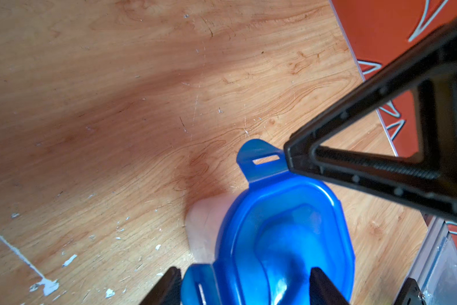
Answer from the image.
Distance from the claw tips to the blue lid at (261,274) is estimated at 0.3 in.
